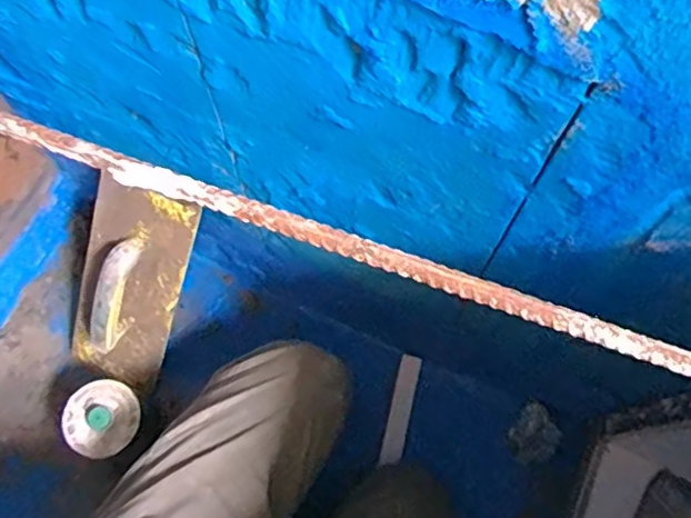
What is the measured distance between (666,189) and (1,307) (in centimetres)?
94.5

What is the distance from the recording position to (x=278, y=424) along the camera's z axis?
0.696 m

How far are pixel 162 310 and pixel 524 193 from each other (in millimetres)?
582

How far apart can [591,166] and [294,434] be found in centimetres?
44.7

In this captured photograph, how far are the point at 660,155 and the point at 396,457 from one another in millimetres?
664

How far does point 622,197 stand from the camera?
1.333 feet

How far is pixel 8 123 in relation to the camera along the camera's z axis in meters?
0.251

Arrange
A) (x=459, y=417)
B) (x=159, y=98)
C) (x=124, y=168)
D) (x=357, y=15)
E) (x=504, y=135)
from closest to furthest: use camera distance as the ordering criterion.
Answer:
1. (x=124, y=168)
2. (x=357, y=15)
3. (x=504, y=135)
4. (x=159, y=98)
5. (x=459, y=417)

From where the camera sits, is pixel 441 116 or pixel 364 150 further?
pixel 364 150

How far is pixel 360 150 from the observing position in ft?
1.671

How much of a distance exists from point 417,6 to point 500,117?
0.091 m

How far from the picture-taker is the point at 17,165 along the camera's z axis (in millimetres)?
868

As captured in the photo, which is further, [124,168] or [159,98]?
[159,98]

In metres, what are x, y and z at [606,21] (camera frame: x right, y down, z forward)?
(0.123, -0.112, 0.296)

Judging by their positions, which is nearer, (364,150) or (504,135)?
(504,135)

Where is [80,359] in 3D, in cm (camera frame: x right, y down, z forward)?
(-40.0, 15.2, 94.9)

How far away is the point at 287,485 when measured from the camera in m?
0.675

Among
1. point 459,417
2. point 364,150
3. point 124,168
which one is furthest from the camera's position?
point 459,417

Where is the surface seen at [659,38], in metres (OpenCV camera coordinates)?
(0.145, -0.102, 0.291)

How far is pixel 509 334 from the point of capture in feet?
3.064

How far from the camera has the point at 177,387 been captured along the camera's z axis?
1.011m

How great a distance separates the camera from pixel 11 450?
0.920 m

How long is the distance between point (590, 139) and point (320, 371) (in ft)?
1.548
